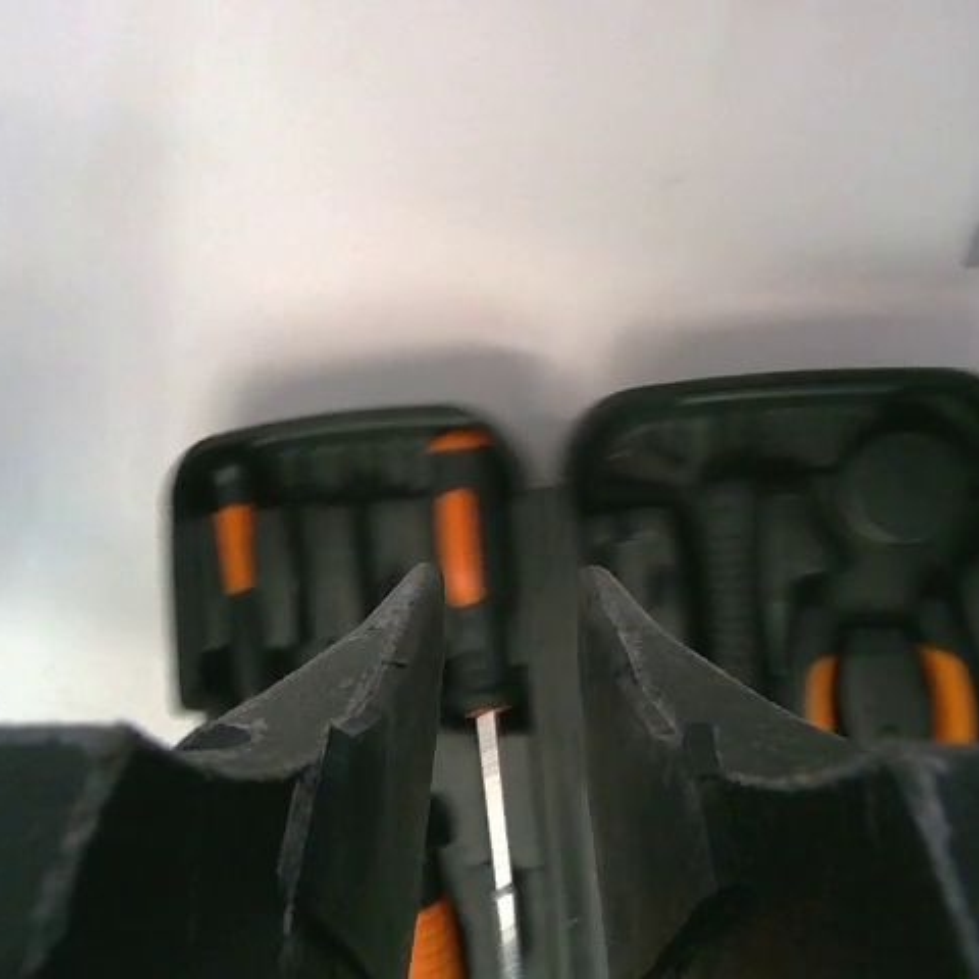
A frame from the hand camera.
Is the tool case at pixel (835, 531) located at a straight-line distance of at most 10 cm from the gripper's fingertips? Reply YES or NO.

NO

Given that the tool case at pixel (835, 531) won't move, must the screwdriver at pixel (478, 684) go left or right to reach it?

right

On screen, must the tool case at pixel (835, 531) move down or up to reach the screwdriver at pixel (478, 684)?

down

